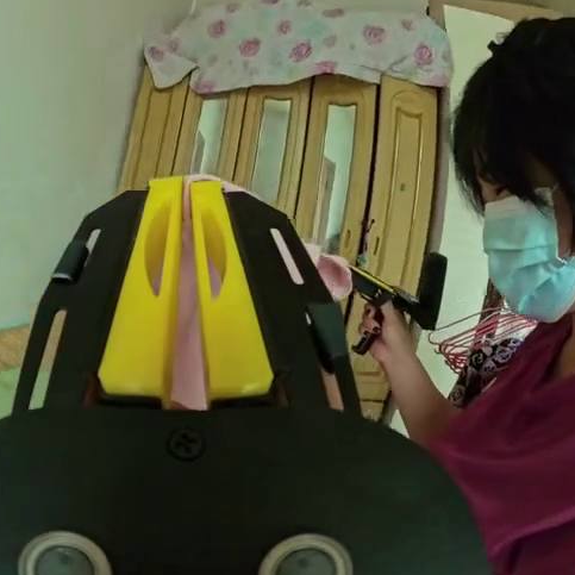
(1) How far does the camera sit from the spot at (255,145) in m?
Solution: The camera is 2.77 m from the spot at (255,145).
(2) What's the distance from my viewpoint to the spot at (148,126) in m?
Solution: About 2.43 m from the camera.
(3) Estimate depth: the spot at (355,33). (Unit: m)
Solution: Close to 2.41 m.
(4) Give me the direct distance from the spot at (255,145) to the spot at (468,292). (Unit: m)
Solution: My estimate is 2.21 m.
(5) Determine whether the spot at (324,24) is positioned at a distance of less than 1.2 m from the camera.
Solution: no
